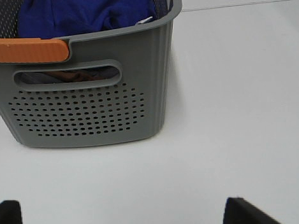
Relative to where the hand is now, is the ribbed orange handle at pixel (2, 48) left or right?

left

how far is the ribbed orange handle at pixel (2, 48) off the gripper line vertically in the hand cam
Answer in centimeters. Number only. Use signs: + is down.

-4.4

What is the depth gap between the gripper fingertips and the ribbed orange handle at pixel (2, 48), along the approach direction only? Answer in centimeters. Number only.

23.7

